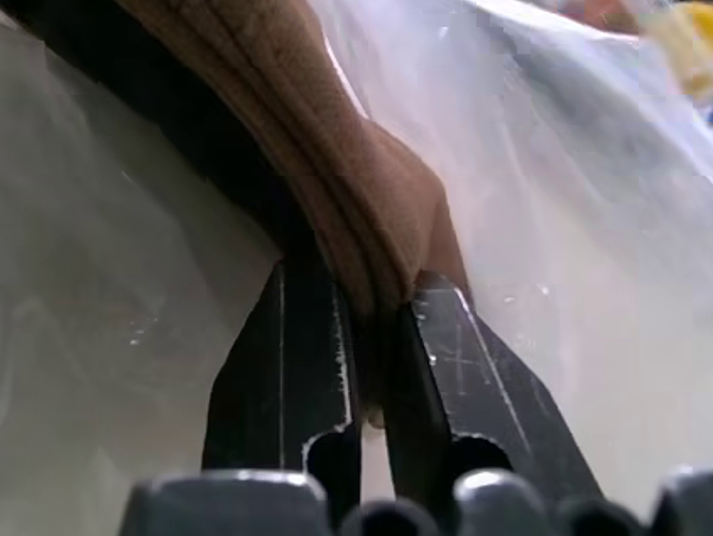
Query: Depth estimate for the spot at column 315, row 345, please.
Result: About 0.07 meters.
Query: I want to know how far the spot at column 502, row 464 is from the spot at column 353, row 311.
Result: About 0.03 meters.
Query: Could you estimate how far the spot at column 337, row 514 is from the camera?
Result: About 0.07 meters.
